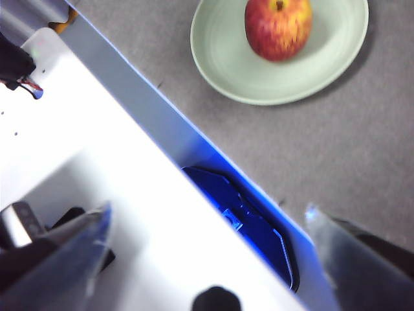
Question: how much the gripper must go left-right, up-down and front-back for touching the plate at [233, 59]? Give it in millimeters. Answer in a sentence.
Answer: Relative to the gripper's fingertips, the plate at [233, 59] is positioned 27 mm to the right, 51 mm up and 269 mm forward.

